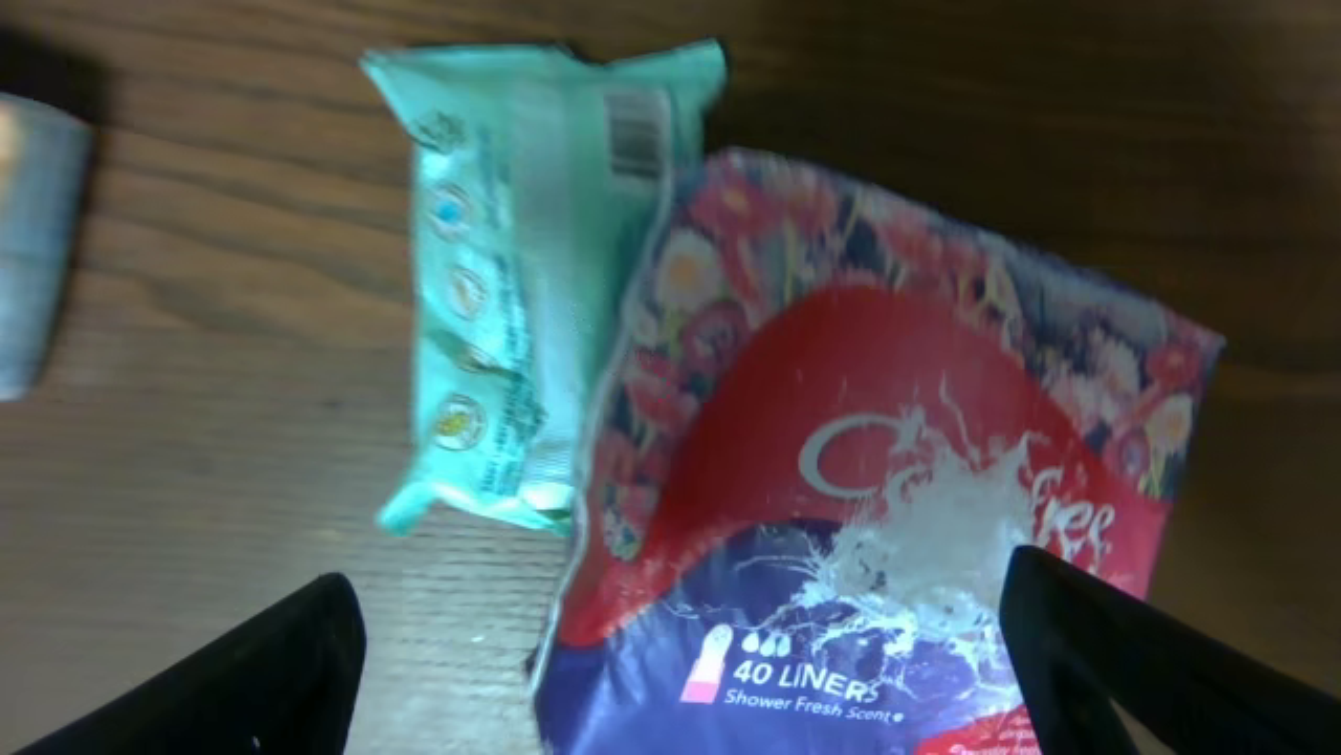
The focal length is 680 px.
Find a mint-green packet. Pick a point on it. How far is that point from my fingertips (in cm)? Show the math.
Where the fingertips would meet: at (663, 624), depth ≈ 9.5 cm
Mint-green packet: at (556, 137), depth ≈ 15.3 cm
Forward = object depth − fingertip depth = 15.3 − 9.5 = 5.8 cm
Right of the fingertips ≈ -2.4 cm
Down from the fingertips ≈ -8.8 cm
Distance = √(forward² + right² + down²) = √(5.8² + (-2.4)² + (-8.8)²) = 10.8 cm
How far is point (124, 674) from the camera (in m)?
0.183
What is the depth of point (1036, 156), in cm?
19.3
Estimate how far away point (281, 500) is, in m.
0.183
